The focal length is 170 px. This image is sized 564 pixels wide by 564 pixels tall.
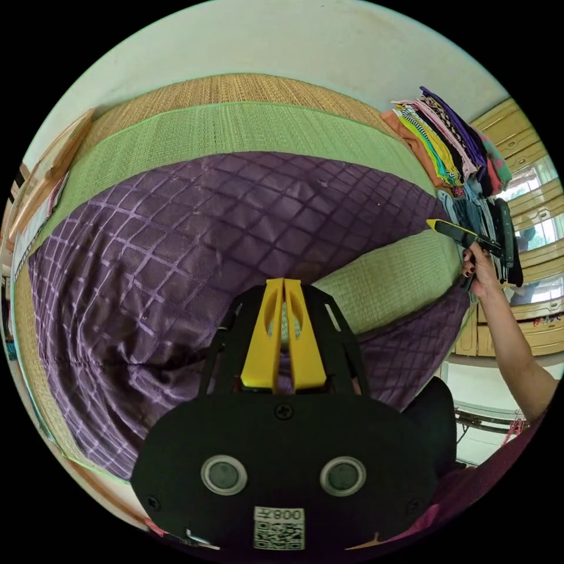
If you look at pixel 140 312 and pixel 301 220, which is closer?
pixel 140 312

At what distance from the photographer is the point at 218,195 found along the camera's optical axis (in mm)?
243

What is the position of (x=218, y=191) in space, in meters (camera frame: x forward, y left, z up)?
(0.244, 0.113, 0.163)

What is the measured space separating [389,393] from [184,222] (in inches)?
19.78

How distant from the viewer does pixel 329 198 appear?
0.962 feet

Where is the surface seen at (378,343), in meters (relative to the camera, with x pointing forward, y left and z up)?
(0.280, -0.182, -0.112)

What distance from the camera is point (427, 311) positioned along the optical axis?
12.98 inches

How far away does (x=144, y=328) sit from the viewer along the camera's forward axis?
0.595 ft

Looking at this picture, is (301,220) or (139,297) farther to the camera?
(301,220)

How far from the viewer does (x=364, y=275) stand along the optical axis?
300 millimetres

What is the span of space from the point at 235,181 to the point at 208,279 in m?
0.180

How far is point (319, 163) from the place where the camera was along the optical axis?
1.036 ft

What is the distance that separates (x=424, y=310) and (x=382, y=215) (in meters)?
0.259

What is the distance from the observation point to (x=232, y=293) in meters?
0.227

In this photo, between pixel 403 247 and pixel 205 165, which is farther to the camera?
pixel 403 247

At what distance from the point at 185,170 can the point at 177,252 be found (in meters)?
0.169

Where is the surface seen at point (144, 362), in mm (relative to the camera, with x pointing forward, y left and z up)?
(162, 192, -104)

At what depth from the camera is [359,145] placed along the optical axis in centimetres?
38.5

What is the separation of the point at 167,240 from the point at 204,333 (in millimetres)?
155

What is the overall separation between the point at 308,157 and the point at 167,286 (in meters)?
0.391

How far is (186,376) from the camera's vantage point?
17.1 centimetres
